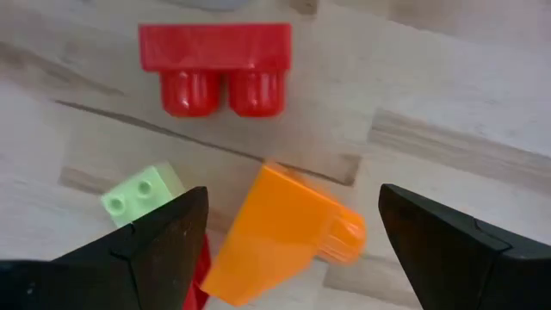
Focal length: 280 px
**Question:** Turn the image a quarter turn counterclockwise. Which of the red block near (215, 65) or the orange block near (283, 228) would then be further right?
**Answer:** The orange block

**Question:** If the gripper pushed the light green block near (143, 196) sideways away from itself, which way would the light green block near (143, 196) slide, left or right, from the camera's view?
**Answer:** Left

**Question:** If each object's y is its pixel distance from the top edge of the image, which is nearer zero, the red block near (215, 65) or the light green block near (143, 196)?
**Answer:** The red block

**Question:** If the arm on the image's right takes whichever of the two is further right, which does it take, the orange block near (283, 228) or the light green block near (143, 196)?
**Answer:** The orange block

